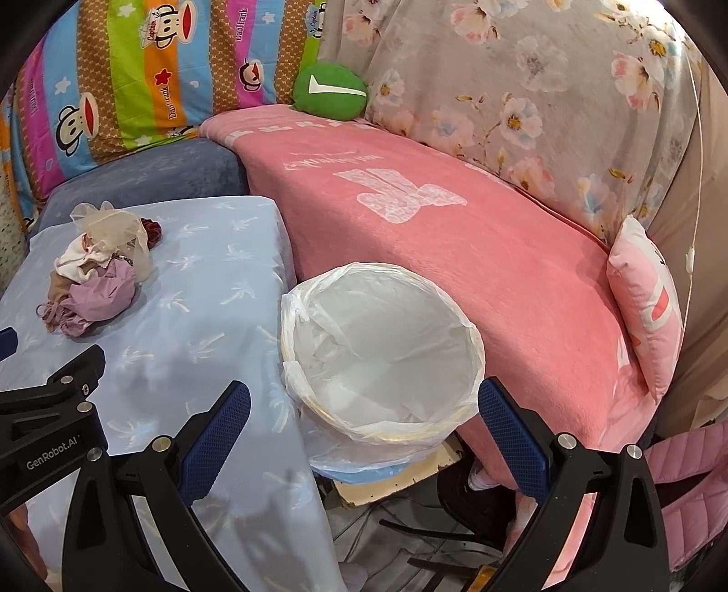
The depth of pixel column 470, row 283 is 38.5 cm.
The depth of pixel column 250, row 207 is 48.7 cm.
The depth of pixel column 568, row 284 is 44.6 cm.
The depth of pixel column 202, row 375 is 24.8 cm.
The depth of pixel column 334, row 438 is 25.7 cm.
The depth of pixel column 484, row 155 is 83.6 cm.
